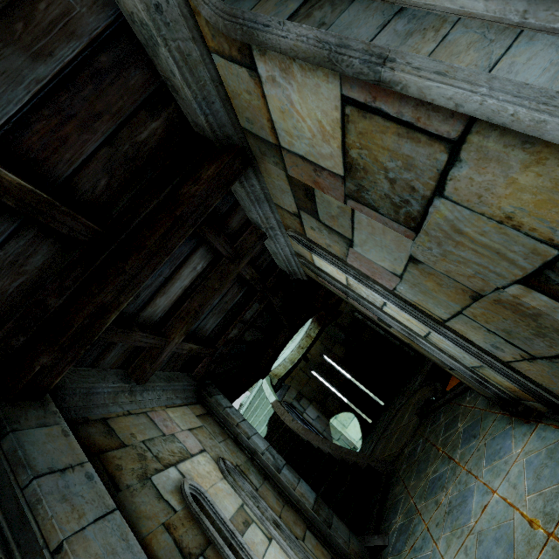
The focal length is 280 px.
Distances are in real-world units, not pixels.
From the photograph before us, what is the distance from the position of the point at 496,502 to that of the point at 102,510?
3.82 metres

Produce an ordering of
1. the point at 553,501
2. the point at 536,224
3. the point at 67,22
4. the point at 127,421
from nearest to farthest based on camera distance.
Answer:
the point at 536,224, the point at 67,22, the point at 553,501, the point at 127,421

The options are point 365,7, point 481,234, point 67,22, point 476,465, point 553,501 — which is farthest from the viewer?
point 476,465

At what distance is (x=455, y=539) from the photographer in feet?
10.4

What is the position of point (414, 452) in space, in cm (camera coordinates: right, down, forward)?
(291, 372, 602)

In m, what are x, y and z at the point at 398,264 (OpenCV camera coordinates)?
(1.11, -0.14, 2.60)

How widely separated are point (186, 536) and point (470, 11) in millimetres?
4010

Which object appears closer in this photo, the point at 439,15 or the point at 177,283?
the point at 439,15

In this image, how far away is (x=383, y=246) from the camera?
2.52m

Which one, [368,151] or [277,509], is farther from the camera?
[277,509]

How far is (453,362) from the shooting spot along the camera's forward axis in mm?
3736

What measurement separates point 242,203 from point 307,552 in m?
4.71

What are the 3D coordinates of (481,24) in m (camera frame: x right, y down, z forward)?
(0.76, -0.95, 1.05)

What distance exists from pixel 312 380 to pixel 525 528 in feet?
36.8

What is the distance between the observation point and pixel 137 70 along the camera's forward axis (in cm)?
213

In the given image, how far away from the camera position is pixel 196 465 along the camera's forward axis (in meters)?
3.67

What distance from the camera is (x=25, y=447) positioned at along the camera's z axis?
82.6 inches

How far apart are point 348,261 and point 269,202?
124cm

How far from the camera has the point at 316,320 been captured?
1093 centimetres

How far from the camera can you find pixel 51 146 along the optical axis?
200cm

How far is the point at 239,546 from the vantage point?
9.80ft

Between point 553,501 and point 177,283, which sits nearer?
point 553,501

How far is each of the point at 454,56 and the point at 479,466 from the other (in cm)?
466
